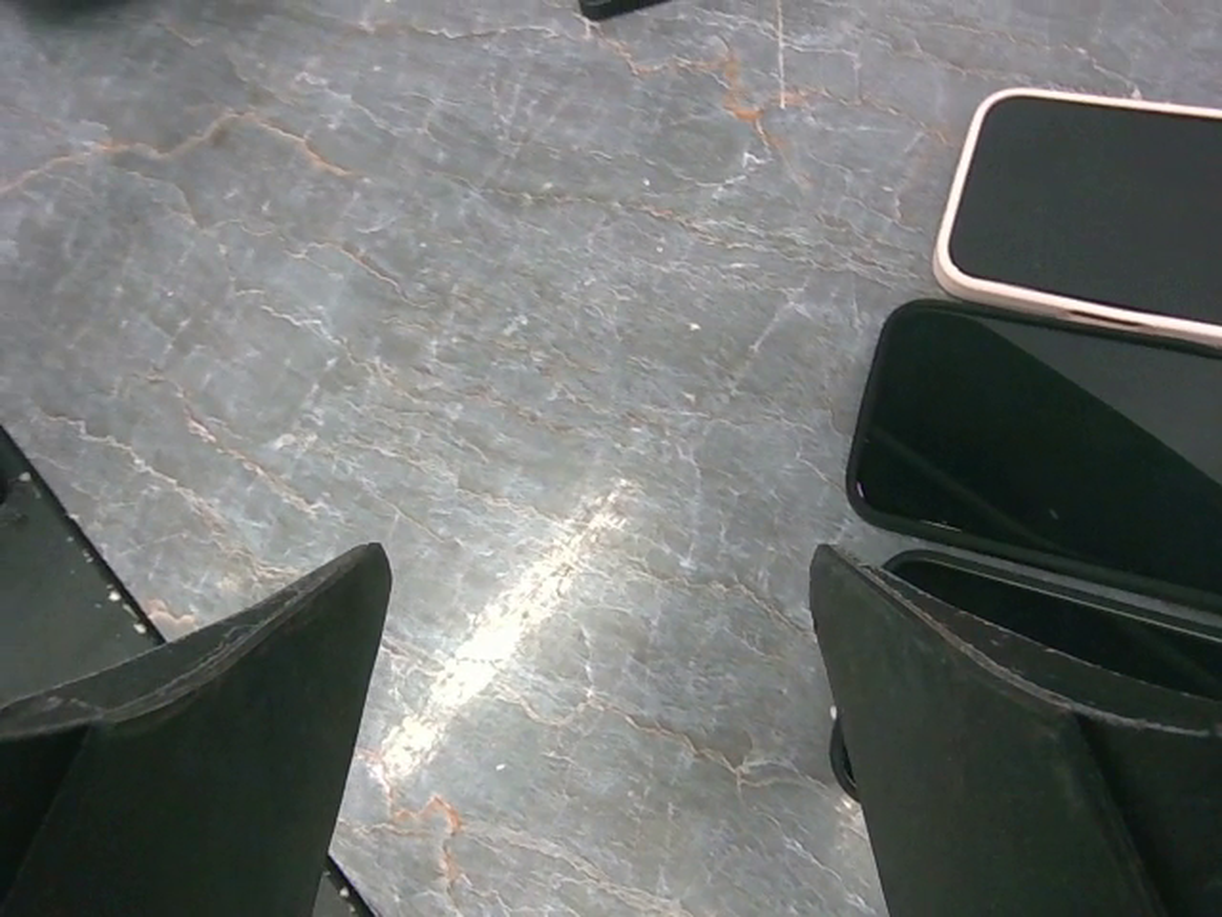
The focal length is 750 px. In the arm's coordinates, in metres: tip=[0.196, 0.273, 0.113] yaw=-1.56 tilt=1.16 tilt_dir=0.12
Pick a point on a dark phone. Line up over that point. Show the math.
Dark phone: pixel (1131, 640)
Spot straight below the gripper: (672, 609)
Gap right in the image ≈ 0.129 m
Gap up in the image ≈ -0.013 m
Image right, in the arm's axes = (cos(yaw), sin(yaw)) = (cos(-1.56), sin(-1.56)) = (0.011, -1.000)
Image up, in the arm's axes = (-sin(yaw), cos(yaw)) = (1.000, 0.011)
Move = gap right × image right + gap up × image up = 0.129 × (0.011, -1.000) + (-0.013) × (1.000, 0.011) = (-0.012, -0.129) m
Goal = tip + move = (0.196, 0.273) + (-0.012, -0.129) = (0.184, 0.144) m
Distance to move = √((-0.012)² + (-0.129)²) = 0.130 m
Lined up already (within 0.02 m)? 0.130 ≥ 0.02, so no
